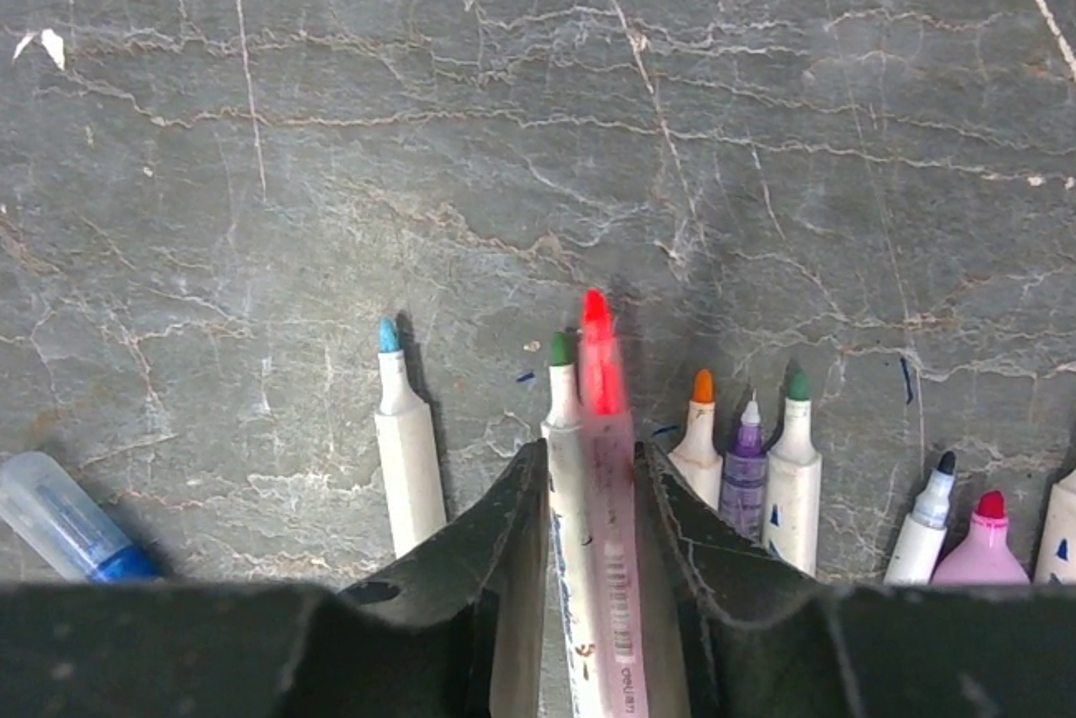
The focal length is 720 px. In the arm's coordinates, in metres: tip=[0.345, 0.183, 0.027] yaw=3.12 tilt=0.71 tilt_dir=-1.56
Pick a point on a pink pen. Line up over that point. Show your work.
Pink pen: at (601, 363)
Where the gripper would land: (592, 455)
Gap right in the image ≈ 0.002 m
Gap up in the image ≈ 0.020 m
Image right, in the arm's axes = (cos(yaw), sin(yaw)) = (cos(3.12), sin(3.12)) = (-1.000, 0.022)
Image up, in the arm's axes = (-sin(yaw), cos(yaw)) = (-0.022, -1.000)
Move = gap right · image right + gap up · image up = 0.002 · (-1.000, 0.022) + 0.020 · (-0.022, -1.000) = (-0.002, -0.020) m
Target = tip + move = (0.345, 0.183) + (-0.002, -0.020) = (0.343, 0.163) m
Length of the move = √((-0.002)² + (-0.020)²) = 0.02010 m
Already lined up (within 0.02 m)? 0.02010 ≥ 0.02, so no
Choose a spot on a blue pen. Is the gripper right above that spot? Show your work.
Blue pen: at (38, 501)
Where the gripper would land: (592, 455)
Gap right in the image ≈ -0.130 m
Gap up in the image ≈ -0.015 m
Image right, in the arm's axes = (cos(yaw), sin(yaw)) = (cos(3.12), sin(3.12)) = (-1.000, 0.022)
Image up, in the arm's axes = (-sin(yaw), cos(yaw)) = (-0.022, -1.000)
Move = gap right · image right + gap up · image up = -0.130 · (-1.000, 0.022) + (-0.015) · (-0.022, -1.000) = (0.130, 0.012) m
Target = tip + move = (0.345, 0.183) + (0.130, 0.012) = (0.475, 0.195) m
Length of the move = √(0.130² + 0.012²) = 0.131 m
Lined up (within 0.02 m)? 0.131 ≥ 0.02, so no
